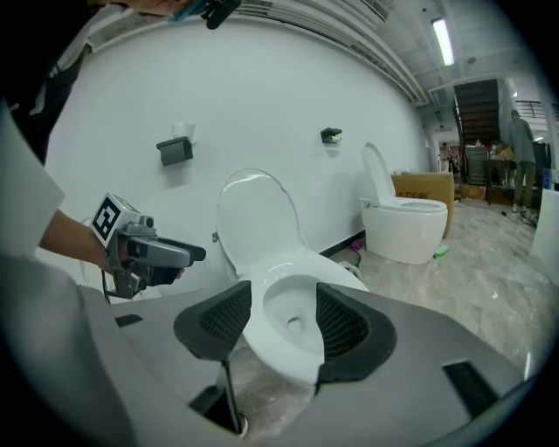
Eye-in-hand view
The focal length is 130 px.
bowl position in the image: <293, 306>
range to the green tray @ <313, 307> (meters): not in view
